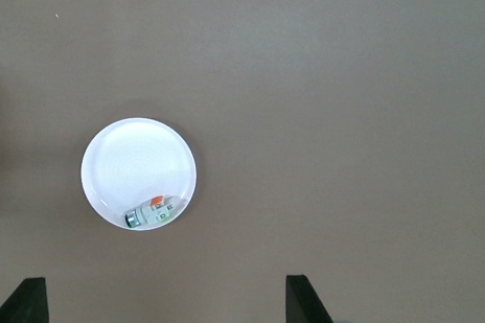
The breadth of the pink plate is about 18.4 centimeters.
